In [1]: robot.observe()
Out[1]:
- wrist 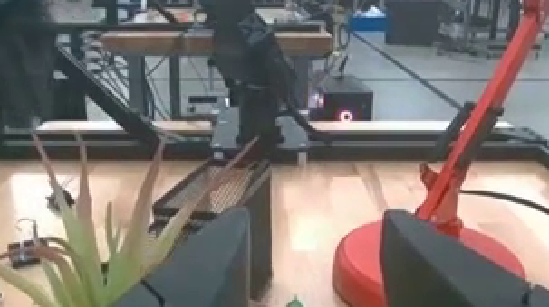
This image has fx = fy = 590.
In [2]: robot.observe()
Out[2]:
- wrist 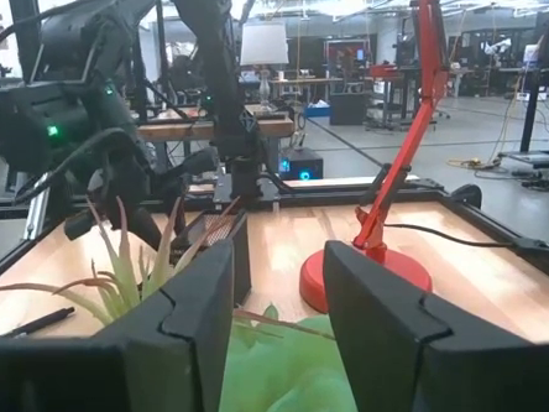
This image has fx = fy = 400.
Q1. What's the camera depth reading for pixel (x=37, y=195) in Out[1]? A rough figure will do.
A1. 65 centimeters

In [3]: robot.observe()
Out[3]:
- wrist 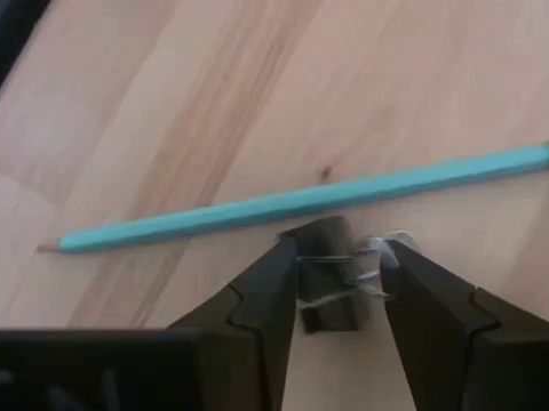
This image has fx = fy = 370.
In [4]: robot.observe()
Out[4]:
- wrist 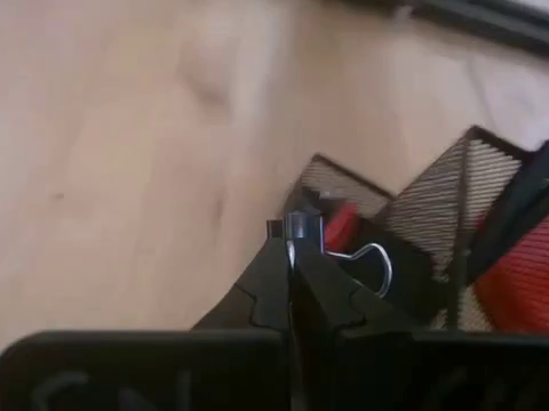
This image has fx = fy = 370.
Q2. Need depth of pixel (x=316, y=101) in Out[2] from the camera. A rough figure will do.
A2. 519 centimeters

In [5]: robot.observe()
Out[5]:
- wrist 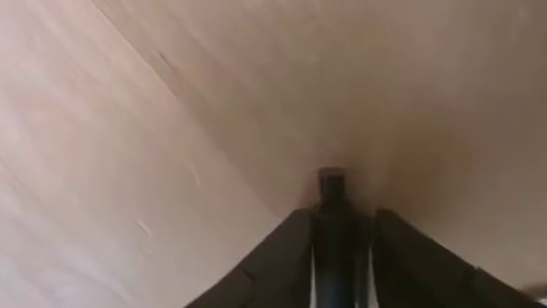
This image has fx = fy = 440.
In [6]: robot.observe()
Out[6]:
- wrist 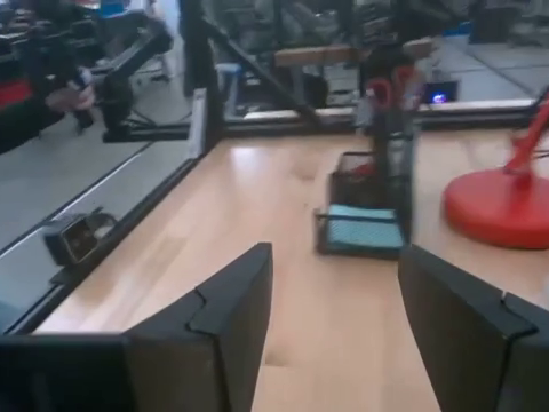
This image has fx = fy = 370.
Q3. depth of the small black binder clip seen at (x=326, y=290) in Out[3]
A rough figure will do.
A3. 11 centimeters

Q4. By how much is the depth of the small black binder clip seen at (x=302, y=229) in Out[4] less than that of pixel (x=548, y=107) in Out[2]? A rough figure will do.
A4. 426 centimeters

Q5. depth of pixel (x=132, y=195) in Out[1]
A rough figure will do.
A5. 65 centimeters

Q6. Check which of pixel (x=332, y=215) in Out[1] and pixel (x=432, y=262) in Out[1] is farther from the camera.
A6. pixel (x=332, y=215) in Out[1]

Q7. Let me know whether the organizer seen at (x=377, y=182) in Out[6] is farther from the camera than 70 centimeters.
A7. nope

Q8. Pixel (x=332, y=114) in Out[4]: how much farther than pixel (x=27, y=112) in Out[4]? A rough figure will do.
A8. 8 centimeters

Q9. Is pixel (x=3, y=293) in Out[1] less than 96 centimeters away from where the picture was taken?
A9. yep

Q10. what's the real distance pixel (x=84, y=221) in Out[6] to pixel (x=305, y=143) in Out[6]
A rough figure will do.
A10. 41 centimeters

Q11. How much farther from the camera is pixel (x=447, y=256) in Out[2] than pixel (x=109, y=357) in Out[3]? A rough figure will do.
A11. 53 centimeters

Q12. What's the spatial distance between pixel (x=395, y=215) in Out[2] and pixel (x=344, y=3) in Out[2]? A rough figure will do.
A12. 489 centimeters

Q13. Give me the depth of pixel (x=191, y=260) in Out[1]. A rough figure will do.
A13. 8 centimeters

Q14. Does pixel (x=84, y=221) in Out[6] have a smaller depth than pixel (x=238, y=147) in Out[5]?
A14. nope

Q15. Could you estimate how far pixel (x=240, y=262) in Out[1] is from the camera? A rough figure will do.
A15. 9 centimeters

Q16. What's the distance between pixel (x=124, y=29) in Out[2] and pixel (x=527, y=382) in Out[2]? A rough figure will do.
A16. 42 centimeters

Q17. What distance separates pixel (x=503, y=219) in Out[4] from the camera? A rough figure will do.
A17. 17 centimeters

